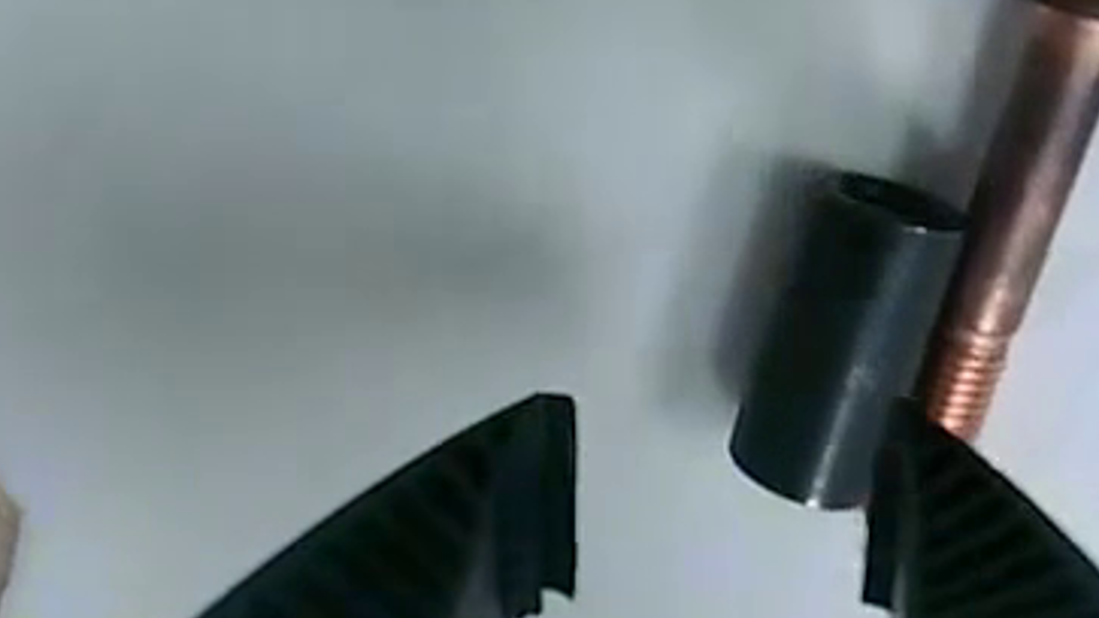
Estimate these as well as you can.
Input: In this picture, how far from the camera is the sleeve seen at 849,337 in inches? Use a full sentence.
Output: Looking through the camera, the sleeve seen at 849,337 is about 6 inches away.
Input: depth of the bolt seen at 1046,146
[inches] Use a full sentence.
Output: The z-distance from the camera to the bolt seen at 1046,146 is 6 inches.
